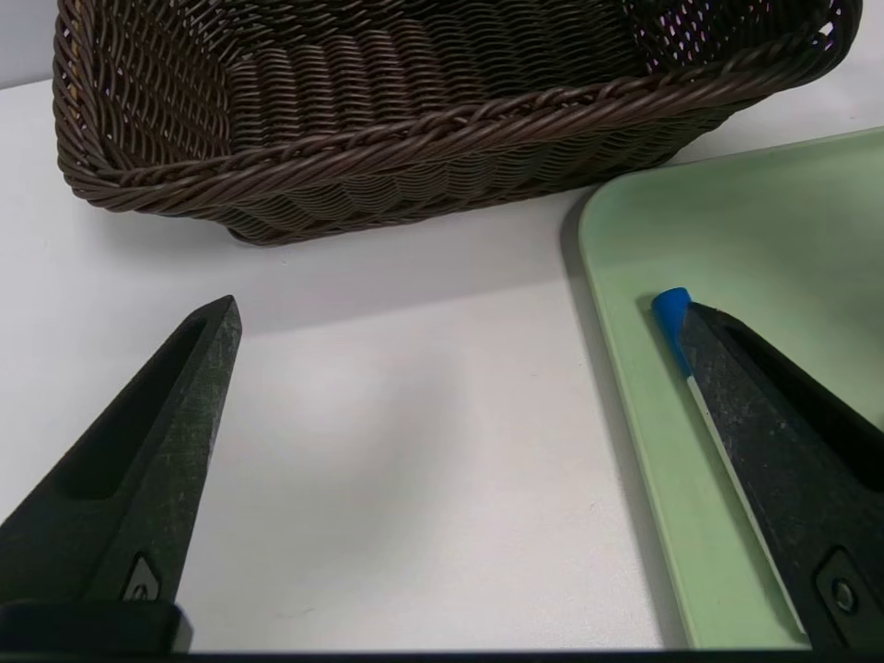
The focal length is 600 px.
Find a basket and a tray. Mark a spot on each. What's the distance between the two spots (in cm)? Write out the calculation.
Basket: at (377, 140), depth ≈ 20.9 cm
Tray: at (792, 231), depth ≈ 27.8 cm
Offset across the image ≈ 19.3 cm
Depth offset = 27.8 - 20.9 = 6.9 cm
Straight-line distance = √(offset across the image² + depth offset²) = √(19.3² + 6.9²) = 20.5 cm
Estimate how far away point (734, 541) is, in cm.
23.0
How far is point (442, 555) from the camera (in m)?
0.245
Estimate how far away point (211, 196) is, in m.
0.209
